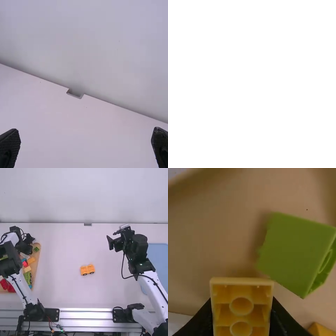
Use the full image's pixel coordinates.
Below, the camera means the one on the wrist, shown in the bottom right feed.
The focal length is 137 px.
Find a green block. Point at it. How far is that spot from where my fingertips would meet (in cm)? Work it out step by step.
Where the fingertips would meet: pixel (240, 302), depth ≈ 9.5 cm
Green block: pixel (296, 252), depth ≈ 6.3 cm
Forward = object depth - fingertip depth = 6.3 - 9.5 = -3.2 cm
Right of the fingertips ≈ 2.6 cm
Down from the fingertips ≈ -3.5 cm
Straight-line distance = sqrt(forward^2 + right^2 + down^2) = sqrt((-3.2)^2 + 2.6^2 + (-3.5)^2) = 5.4 cm
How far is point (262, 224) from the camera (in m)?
0.082
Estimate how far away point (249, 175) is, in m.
0.074
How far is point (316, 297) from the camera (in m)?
0.097
